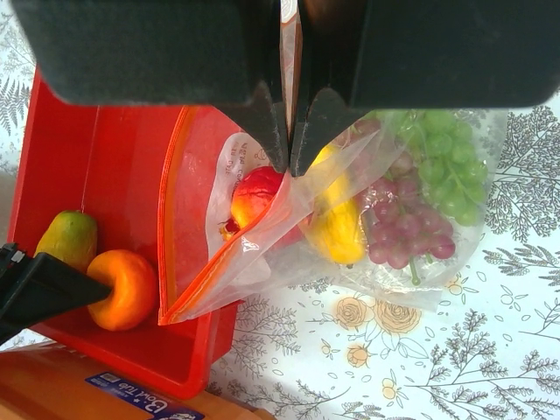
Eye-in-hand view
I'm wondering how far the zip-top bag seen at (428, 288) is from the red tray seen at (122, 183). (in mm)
around 368 mm
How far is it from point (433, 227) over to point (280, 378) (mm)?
around 205 mm
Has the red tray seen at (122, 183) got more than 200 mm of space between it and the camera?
yes
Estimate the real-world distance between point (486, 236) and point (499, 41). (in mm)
around 288 mm
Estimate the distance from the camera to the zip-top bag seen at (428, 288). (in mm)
around 287 mm
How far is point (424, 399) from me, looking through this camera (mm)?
around 284 mm
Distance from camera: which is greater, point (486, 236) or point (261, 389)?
point (261, 389)
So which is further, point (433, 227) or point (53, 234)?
point (53, 234)
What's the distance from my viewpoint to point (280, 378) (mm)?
around 334 mm
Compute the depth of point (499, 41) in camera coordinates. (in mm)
around 29 mm
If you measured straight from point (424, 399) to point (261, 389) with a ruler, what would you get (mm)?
around 153 mm
